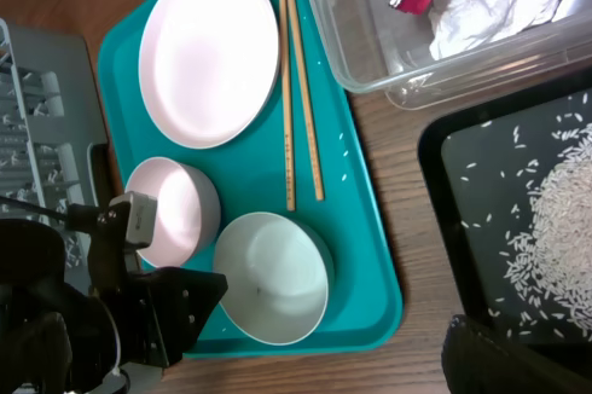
the white bowl @ (272,254) width, estimated: 0.11 m.
the white bowl @ (272,254) camera distance: 0.39 m.
